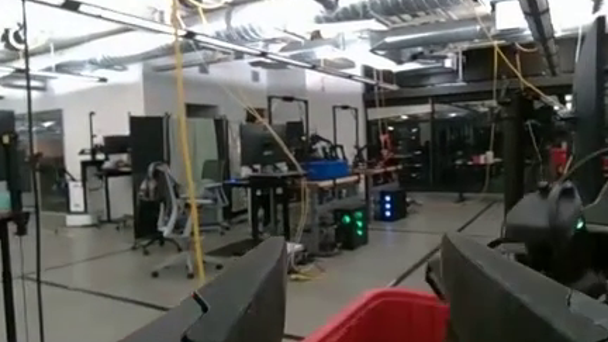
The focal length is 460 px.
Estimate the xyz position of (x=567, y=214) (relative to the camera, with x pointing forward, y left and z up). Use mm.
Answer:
(403, -239, -40)

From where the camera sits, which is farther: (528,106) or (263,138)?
(263,138)

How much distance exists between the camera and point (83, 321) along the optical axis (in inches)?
117.86

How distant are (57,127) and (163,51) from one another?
5.664 feet

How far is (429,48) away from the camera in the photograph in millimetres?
5703

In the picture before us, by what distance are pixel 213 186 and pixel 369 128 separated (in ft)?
7.179

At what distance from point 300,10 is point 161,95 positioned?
212.3cm

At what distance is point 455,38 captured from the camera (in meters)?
5.332

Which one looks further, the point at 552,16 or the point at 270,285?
the point at 552,16

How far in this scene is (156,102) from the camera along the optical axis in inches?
229.98

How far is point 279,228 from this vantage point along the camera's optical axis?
4.678 meters

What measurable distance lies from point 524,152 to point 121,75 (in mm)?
5571

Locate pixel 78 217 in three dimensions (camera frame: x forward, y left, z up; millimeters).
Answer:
(5758, 2819, -579)

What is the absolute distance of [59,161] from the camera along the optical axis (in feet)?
19.307

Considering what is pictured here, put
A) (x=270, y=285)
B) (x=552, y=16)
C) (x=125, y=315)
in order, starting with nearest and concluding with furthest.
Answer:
(x=270, y=285), (x=125, y=315), (x=552, y=16)

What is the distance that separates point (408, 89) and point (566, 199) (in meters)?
5.674

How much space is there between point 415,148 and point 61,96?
463.2cm

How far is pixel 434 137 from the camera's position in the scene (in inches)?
231.91

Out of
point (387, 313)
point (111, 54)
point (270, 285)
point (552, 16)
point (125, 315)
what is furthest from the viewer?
point (111, 54)

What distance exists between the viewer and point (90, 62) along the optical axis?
575.1 centimetres

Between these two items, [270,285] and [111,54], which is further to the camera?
[111,54]

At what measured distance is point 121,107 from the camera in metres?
5.841

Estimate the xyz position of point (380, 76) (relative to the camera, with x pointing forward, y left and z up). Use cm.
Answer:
(601.9, -102.0, 125.3)
